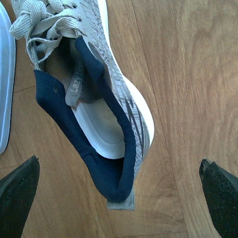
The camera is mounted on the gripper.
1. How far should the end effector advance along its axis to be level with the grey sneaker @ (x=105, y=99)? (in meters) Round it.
0.06
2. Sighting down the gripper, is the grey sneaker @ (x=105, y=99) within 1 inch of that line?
Yes
